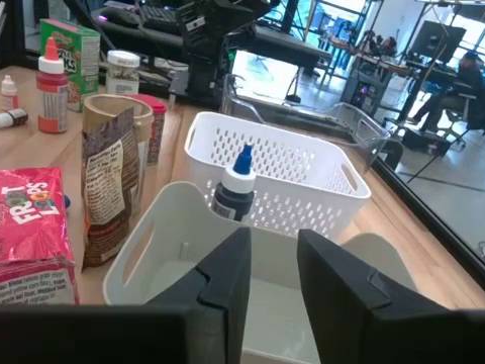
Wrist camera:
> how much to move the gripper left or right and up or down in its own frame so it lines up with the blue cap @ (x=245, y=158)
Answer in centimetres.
left 1.5 / down 2.1
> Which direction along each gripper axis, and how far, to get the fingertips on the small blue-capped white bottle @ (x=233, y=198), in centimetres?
left 2.5 / down 5.5 / forward 16.3
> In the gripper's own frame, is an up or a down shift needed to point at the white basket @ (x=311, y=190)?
down
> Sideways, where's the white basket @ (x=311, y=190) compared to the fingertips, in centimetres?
right 4.8
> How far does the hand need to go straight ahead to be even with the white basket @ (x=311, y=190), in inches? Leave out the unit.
7.6
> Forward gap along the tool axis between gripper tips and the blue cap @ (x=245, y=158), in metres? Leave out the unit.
0.169
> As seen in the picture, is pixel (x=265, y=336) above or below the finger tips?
below
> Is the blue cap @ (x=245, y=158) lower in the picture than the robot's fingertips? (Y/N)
N
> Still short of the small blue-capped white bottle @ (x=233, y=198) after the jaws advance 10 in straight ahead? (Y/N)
N
